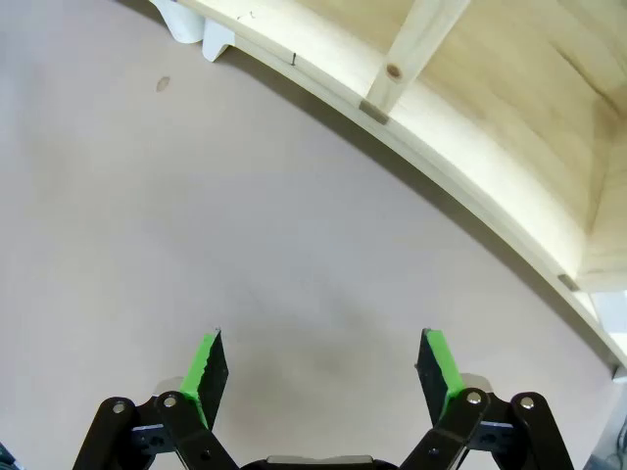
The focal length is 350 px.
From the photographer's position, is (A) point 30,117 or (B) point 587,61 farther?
(A) point 30,117

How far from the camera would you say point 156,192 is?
0.817ft

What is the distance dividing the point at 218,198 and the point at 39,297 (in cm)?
17.2

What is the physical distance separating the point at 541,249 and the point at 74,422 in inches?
14.83

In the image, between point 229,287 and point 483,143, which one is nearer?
point 483,143

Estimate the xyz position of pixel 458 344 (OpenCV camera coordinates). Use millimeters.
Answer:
(116, 81, 261)

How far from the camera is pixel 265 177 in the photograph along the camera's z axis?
0.261m

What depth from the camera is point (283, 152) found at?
26.6cm

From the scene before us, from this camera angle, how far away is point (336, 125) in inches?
10.80

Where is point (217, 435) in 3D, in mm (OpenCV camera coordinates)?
(-71, 141, 229)

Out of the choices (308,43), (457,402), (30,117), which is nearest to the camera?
(457,402)

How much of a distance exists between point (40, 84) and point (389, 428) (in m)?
0.442

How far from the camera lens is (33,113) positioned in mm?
243

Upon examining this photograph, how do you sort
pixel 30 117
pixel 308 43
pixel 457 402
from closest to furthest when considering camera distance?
pixel 457 402 < pixel 308 43 < pixel 30 117

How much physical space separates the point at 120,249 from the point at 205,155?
0.097m

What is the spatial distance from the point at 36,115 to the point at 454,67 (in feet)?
1.185

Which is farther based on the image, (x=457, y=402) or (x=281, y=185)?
(x=281, y=185)

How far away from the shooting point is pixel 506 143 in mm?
216

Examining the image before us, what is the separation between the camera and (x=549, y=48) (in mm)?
232

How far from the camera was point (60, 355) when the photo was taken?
21.9cm

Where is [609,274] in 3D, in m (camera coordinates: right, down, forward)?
(0.204, 0.021, 0.182)

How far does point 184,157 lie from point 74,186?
3.86 inches

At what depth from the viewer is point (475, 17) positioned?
23.4 cm
